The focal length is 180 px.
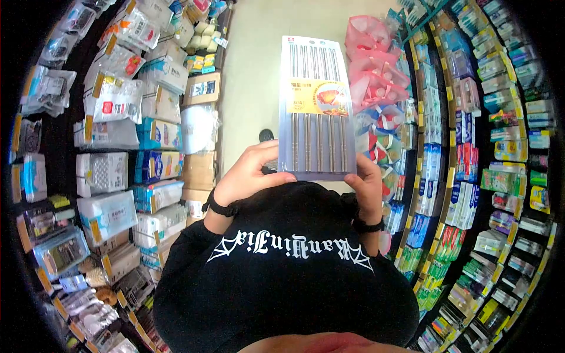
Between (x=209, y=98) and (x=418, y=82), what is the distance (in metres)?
1.55

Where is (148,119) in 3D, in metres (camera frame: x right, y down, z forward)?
(-0.682, -0.282, 0.658)

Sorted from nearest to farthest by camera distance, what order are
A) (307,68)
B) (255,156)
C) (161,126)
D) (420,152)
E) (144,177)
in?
(255,156)
(307,68)
(144,177)
(161,126)
(420,152)

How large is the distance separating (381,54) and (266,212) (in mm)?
1429

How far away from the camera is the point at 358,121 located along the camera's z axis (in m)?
1.27

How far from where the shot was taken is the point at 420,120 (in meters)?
0.93

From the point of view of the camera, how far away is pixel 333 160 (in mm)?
253

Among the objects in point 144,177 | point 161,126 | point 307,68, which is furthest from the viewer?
point 161,126

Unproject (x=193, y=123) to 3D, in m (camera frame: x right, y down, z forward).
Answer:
(-0.665, -0.383, 1.125)

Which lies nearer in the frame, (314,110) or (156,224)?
(314,110)

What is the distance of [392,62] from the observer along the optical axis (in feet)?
3.31

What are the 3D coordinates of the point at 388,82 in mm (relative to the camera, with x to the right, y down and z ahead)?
(724, -674, 1011)

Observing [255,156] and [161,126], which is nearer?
[255,156]

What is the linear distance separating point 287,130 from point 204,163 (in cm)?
108.2

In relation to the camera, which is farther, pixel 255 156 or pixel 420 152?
pixel 420 152

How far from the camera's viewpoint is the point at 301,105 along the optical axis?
253mm

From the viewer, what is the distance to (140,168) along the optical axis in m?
0.68

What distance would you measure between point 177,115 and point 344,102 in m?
1.07

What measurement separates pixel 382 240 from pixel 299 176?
4.228 feet

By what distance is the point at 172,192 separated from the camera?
0.89m

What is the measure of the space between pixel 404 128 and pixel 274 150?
1.30 m

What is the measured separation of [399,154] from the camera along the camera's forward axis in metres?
1.12

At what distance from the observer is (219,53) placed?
113.6 centimetres
